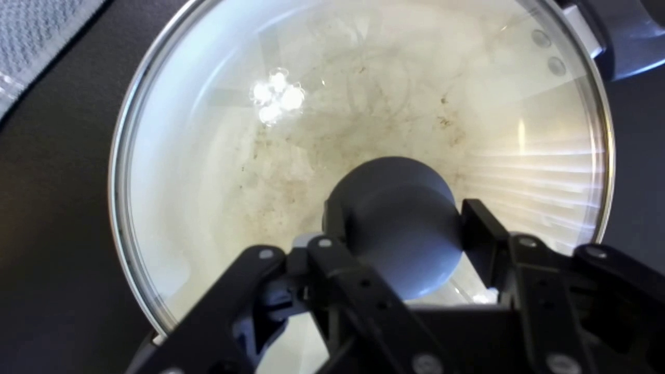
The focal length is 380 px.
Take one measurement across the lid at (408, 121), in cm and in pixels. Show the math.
True size ≈ 24.8 cm
Edges: (110, 180), (601, 83)
Apparent size = √((601 - 110)² + (180 - 83)²) = 500 px
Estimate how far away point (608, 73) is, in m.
0.214
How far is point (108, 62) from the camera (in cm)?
23.5
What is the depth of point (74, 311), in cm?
26.9
